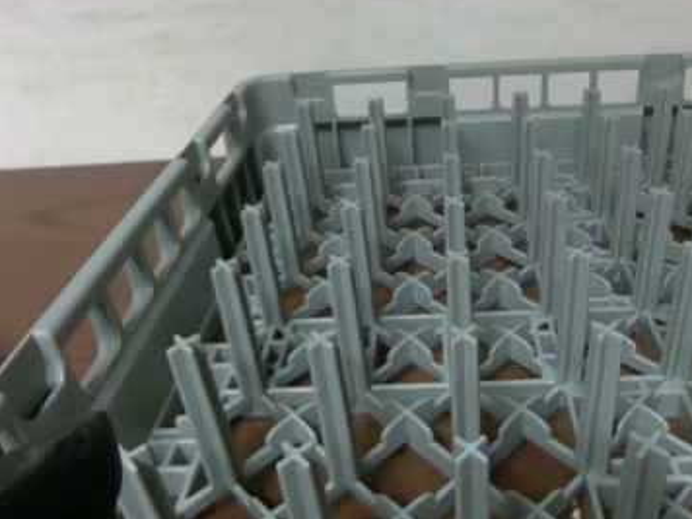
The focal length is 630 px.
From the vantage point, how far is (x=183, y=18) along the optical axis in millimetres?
569

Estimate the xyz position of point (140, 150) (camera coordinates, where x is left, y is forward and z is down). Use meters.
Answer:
(0.197, 0.641, -0.107)

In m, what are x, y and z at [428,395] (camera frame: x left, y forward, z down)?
(-0.042, 0.314, 0.067)

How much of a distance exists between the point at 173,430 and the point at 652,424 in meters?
0.225

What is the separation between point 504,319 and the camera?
1.167 ft

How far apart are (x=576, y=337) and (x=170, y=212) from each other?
0.759 feet

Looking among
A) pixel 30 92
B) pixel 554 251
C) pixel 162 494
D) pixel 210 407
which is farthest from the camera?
pixel 30 92

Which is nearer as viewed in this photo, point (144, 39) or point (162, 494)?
point (162, 494)

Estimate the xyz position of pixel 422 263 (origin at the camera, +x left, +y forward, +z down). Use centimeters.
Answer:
(-5.3, 42.4, 0.2)

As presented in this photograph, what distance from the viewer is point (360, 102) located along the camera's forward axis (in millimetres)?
526

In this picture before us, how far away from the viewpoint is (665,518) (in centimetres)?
23.5

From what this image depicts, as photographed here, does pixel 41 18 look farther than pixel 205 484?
Yes

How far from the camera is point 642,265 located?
1.097 ft

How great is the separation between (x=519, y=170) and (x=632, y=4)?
0.189 meters

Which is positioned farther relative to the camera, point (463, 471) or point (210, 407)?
point (210, 407)

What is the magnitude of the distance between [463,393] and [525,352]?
9.9cm

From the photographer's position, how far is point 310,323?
0.374 meters

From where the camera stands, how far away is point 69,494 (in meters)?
0.090

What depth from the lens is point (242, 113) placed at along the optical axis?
472 mm

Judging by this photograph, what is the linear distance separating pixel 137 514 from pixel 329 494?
9.0cm

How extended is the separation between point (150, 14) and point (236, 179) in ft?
0.723

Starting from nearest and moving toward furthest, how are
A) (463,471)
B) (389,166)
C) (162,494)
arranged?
(463,471)
(162,494)
(389,166)

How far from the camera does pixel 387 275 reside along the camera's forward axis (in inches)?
16.16
